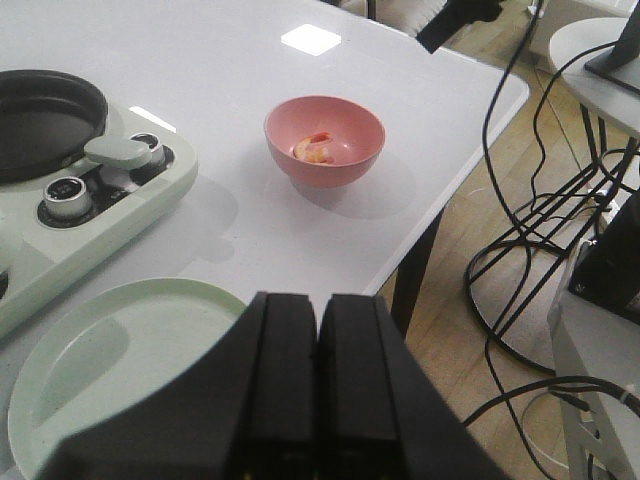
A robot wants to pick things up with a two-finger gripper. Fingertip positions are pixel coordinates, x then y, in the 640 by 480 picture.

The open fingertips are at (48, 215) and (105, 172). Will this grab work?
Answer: No

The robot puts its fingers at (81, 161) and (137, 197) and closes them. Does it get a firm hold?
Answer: Yes

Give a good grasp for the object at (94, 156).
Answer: [[78, 170], [166, 174]]

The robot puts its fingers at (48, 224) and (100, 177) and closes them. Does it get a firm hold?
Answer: No

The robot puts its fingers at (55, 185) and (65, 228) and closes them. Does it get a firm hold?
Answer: Yes

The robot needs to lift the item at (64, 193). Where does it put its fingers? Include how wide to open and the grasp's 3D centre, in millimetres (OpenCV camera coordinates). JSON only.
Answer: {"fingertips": [[36, 190], [103, 218]], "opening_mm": 70, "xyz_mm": [-211, -12, 414]}

